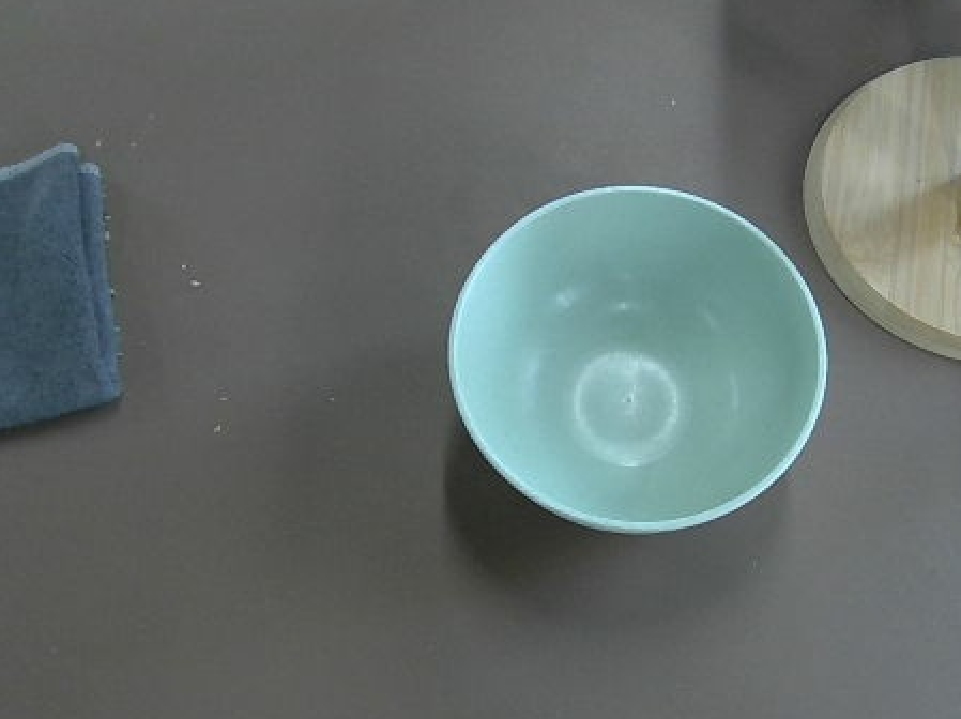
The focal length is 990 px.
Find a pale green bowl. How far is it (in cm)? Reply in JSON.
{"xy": [638, 339], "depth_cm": 39.8}
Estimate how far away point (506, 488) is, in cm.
39.2
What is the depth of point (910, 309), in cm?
41.0
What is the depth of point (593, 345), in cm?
39.7
